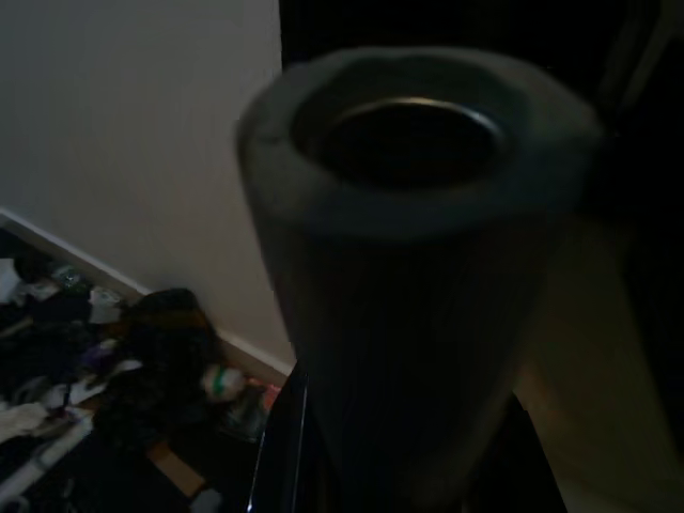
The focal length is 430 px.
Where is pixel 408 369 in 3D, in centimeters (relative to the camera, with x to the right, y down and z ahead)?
(0.8, 1.4, 5.2)

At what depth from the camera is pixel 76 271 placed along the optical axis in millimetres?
1245

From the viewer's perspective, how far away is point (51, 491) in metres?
0.829

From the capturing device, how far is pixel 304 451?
2.65 inches

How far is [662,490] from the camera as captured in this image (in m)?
0.835

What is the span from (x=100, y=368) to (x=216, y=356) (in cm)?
24.7

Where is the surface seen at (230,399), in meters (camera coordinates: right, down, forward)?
(-0.234, 0.312, 0.932)

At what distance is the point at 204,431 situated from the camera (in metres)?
0.911

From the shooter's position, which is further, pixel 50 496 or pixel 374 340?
pixel 50 496

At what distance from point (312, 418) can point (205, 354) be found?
967mm

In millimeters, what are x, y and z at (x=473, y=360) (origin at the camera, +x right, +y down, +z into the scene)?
(17, 13, 54)

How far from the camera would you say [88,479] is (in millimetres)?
842

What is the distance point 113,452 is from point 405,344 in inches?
40.17

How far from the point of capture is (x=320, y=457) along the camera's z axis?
0.067 meters

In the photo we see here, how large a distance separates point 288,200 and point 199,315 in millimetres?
980

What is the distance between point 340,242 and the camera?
0.164 feet

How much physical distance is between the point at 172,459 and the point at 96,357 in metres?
0.289

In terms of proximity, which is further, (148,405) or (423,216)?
(148,405)

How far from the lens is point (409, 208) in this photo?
0.060 meters

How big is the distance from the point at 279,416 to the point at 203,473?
90.6 cm

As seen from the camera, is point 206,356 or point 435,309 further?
point 206,356
